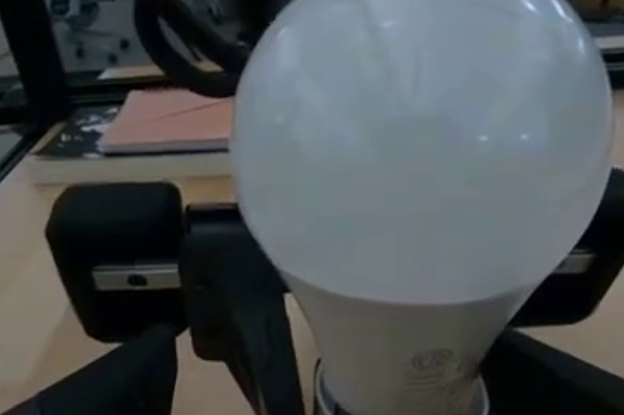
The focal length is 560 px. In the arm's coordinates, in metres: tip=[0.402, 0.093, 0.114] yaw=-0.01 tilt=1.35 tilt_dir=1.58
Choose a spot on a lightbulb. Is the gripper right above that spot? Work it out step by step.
Lightbulb: pixel (421, 144)
Going straight down, the gripper lands at: (329, 345)
Error right in the picture ≈ 0.010 m
Error up in the picture ≈ -0.018 m, ignoring height (the point only appears above the landing spot because of the viewpoint)
Picture right, in the arm's axes = (cos(yaw), sin(yaw)) = (cos(-0.01), sin(-0.01)) = (1.000, -0.010)
Picture up, in the arm's axes = (-sin(yaw), cos(yaw)) = (0.010, 1.000)
Move = error right · picture right + error up · picture up = 0.010 · (1.000, -0.010) + (-0.018) · (0.010, 1.000) = (0.010, -0.018) m
Goal = tip + move = (0.402, 0.093) + (0.010, -0.018) = (0.412, 0.075) m
Distance to move = √(0.010² + (-0.018)²) = 0.021 m
Lined up (within 0.02 m)? 0.021 ≥ 0.02, so no
